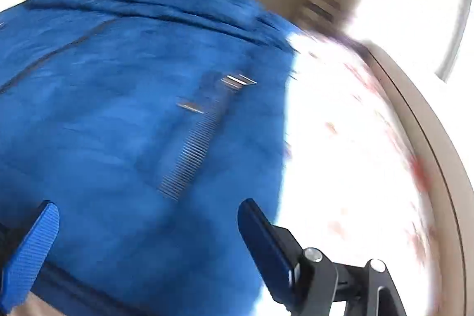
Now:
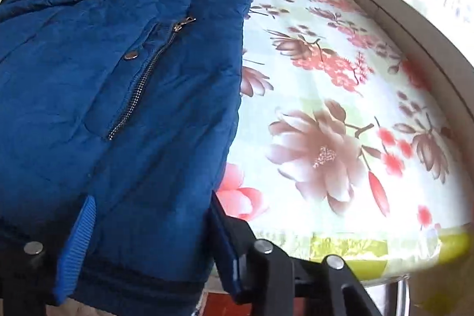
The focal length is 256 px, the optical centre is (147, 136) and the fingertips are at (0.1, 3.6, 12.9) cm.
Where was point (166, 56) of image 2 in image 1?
[227, 118]
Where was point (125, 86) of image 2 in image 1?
[185, 139]
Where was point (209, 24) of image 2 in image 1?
[264, 91]
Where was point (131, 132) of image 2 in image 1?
[193, 195]
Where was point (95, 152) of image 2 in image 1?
[154, 208]
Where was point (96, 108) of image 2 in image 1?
[156, 159]
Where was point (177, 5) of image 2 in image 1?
[234, 57]
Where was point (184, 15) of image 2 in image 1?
[239, 71]
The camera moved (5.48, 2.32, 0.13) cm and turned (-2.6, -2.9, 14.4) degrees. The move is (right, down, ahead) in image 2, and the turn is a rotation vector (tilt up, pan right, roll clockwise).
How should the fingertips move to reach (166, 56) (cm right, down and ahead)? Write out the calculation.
Same point in image 1: (227, 118)
Lens distortion: small
Corrected for the turn = (227, 118) rotated by (2.6, 2.9, -14.4) degrees = (233, 85)
Disparity in x = 233 - 166 = 67 px
Pixels from centre = 233 - 147 = 86 px
Depth = (focal length × move right - pixels from centre × move ahead) / disparity = (256 × 5.48 - 86 × 0.13) / 67 = (1402.88 - 11.18) / 67 = 1391.7 / 67 = 20.8 cm
Right of the camera ≈ 1.6 cm
Down from the camera ≈ -6.7 cm
Offset = (right, down, depth) - fingertips = (1.6, -6.7, 20.8) - (0.1, 3.6, 12.9) = (1.5, -10.3, 7.9) cm
Between the fingers? no
